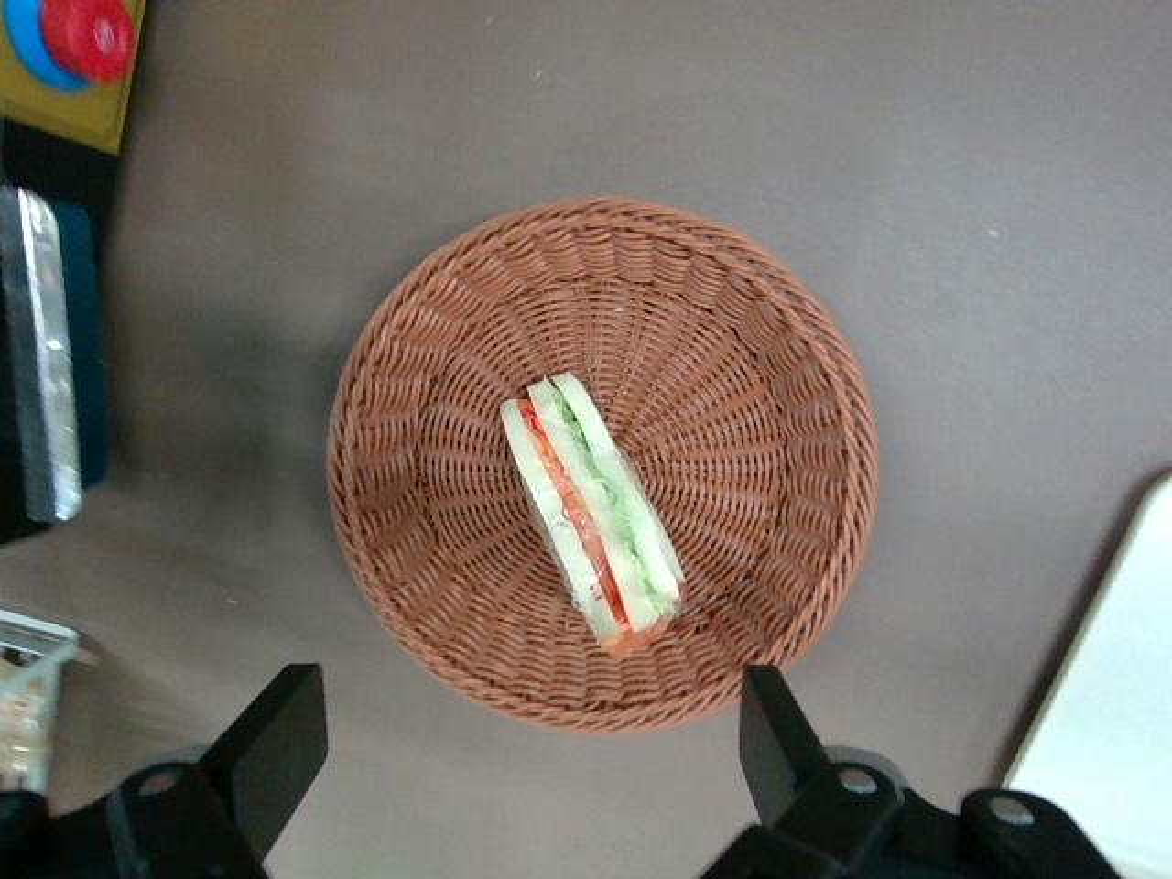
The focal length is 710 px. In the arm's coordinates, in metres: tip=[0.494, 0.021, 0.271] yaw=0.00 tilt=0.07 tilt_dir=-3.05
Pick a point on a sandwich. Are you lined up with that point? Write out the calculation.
Sandwich: at (597, 517)
Where the gripper would land: (591, 490)
Error right in the image ≈ 0.003 m
Error up in the image ≈ -0.011 m
Image right, in the arm's axes = (cos(yaw), sin(yaw)) = (cos(0.00), sin(0.00)) = (1.000, 0.000)
Image up, in the arm's axes = (-sin(yaw), cos(yaw)) = (0.000, 1.000)
Move = error right × image right + error up × image up = 0.003 × (1.000, 0.000) + (-0.011) × (0.000, 1.000) = (0.003, -0.011) m
Target = tip + move = (0.494, 0.021) + (0.003, -0.011) = (0.497, 0.010) m
Distance to move = √(0.003² + (-0.011)²) = 0.011 m
Lined up (within 0.02 m)? 0.011 < 0.02, so yes
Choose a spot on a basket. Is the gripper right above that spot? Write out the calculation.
Basket: at (770, 328)
Where the gripper would land: (591, 490)
Error right in the image ≈ 0.091 m
Error up in the image ≈ 0.077 m
Image right, in the arm's axes = (cos(yaw), sin(yaw)) = (cos(0.00), sin(0.00)) = (1.000, 0.000)
Image up, in the arm's axes = (-sin(yaw), cos(yaw)) = (0.000, 1.000)
Move = error right × image right + error up × image up = 0.091 × (1.000, 0.000) + 0.077 × (0.000, 1.000) = (0.091, 0.077) m
Target = tip + move = (0.494, 0.021) + (0.091, 0.077) = (0.585, 0.098) m
Distance to move = √(0.091² + 0.077²) = 0.119 m
Lined up (within 0.02 m)? 0.119 ≥ 0.02, so no
